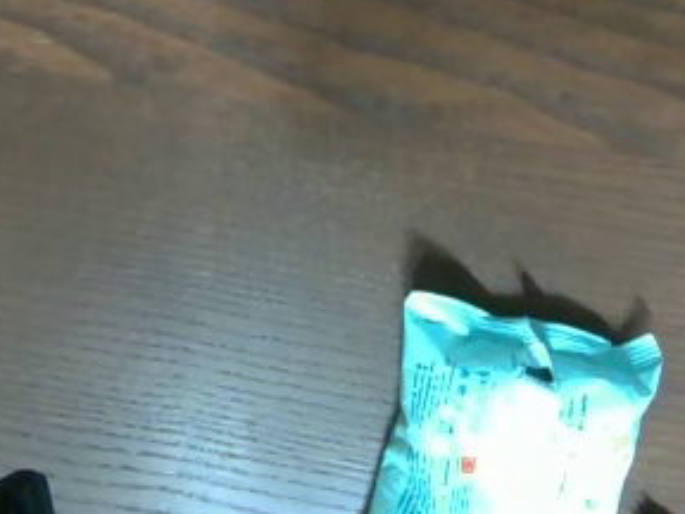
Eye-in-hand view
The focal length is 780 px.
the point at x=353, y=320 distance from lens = 0.26 metres
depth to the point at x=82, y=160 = 0.25 metres
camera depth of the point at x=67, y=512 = 0.27 metres
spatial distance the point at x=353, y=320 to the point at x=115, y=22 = 0.12 metres
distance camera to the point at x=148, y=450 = 0.26 metres
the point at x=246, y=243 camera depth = 0.25 metres
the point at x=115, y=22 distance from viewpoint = 0.25 metres
